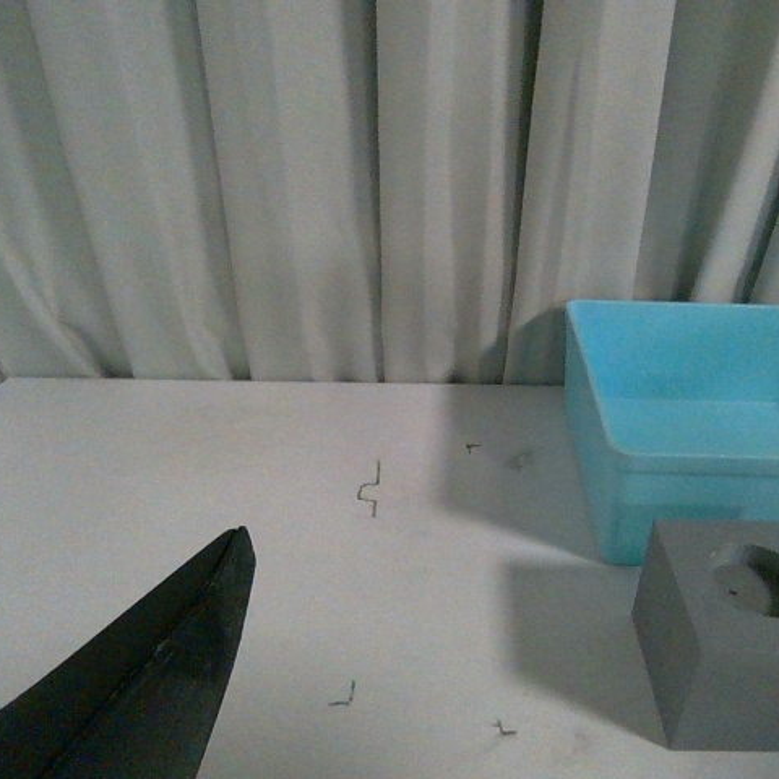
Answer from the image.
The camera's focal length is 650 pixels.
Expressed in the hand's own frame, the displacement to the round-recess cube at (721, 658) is 11.8 centimetres to the right, 18.1 centimetres down and 11.8 centimetres forward.
